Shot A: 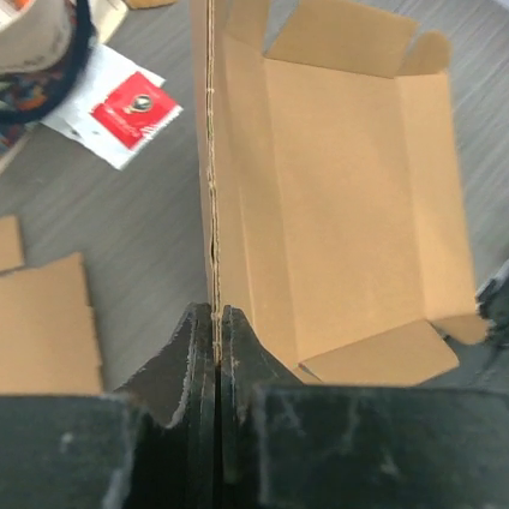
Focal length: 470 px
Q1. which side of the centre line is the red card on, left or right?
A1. Left

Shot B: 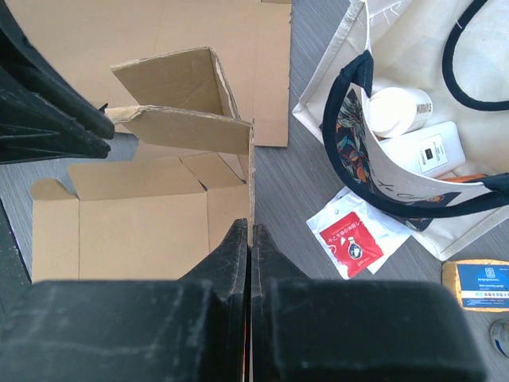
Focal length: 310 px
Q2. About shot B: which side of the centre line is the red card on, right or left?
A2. Right

